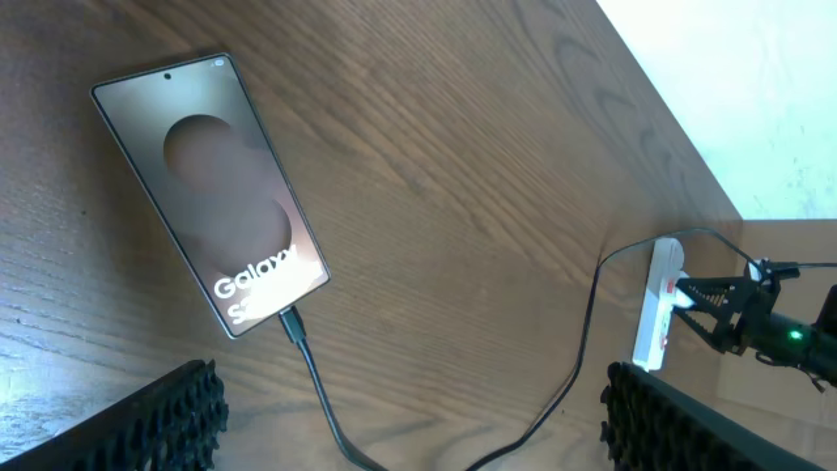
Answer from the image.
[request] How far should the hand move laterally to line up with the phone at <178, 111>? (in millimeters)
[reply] 139 mm left.
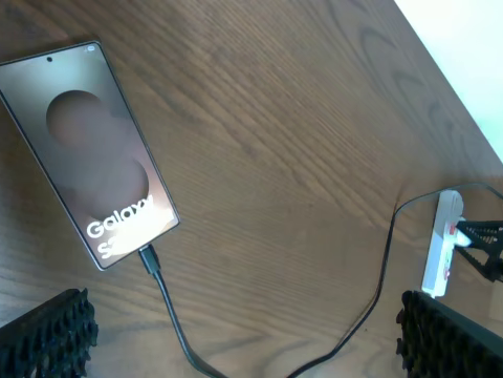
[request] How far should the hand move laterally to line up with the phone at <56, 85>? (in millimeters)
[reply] 139 mm left.
